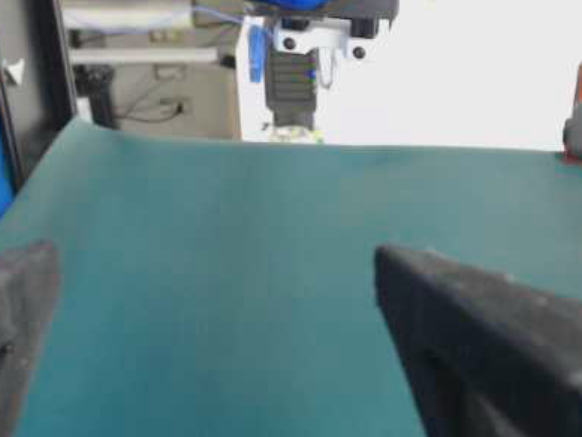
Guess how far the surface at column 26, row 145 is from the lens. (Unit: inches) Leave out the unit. 34.1
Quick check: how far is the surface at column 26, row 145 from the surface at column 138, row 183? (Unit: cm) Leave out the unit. 10.7
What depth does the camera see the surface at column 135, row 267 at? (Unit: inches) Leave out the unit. 31.1
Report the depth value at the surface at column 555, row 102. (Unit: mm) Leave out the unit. 2795
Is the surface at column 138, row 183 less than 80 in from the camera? Yes.
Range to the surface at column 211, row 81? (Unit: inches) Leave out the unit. 114.8
